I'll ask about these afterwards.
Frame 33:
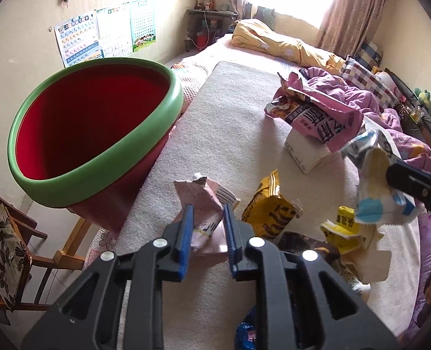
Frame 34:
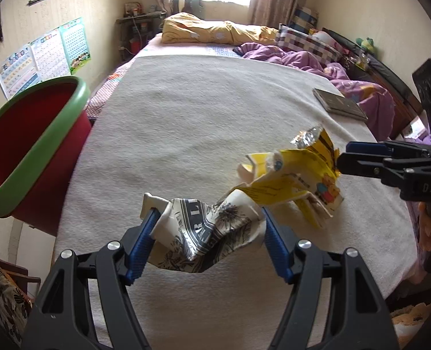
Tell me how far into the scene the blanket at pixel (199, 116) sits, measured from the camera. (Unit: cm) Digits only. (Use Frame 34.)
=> 21.2
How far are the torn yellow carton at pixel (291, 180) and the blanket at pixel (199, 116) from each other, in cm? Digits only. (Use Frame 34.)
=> 13.7
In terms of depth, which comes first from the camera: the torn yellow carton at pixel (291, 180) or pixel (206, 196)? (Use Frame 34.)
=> torn yellow carton at pixel (291, 180)
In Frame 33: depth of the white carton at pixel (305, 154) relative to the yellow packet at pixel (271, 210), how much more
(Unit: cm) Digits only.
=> 6.4
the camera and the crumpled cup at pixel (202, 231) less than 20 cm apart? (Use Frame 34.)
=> yes
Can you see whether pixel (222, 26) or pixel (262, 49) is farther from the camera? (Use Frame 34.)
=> pixel (222, 26)
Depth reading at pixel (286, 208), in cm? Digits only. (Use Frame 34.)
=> 15.9
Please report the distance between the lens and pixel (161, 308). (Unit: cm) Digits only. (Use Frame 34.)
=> 10.1
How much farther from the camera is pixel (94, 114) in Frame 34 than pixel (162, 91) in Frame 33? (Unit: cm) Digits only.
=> 43.9
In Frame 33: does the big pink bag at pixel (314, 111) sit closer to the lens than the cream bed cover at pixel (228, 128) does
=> yes
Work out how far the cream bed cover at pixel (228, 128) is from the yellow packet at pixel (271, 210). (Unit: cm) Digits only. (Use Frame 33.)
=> 12.9
